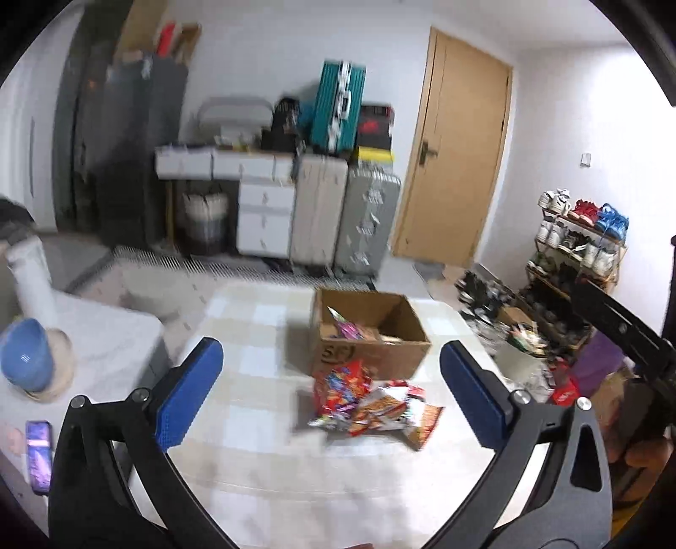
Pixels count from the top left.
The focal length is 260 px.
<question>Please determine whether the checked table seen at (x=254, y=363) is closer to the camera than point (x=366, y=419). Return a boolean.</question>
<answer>False</answer>
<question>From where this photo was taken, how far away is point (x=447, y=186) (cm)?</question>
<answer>251.3 centimeters, roughly.</answer>
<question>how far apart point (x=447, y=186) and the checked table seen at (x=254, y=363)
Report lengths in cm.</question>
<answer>Estimated: 267.6 centimeters.</answer>
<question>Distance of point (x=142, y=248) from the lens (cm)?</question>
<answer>Around 175.5 centimeters.</answer>
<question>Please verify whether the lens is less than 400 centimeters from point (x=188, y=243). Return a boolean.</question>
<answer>True</answer>
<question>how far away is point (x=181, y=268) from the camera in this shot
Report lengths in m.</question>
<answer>Roughly 1.896 meters from the viewpoint.</answer>
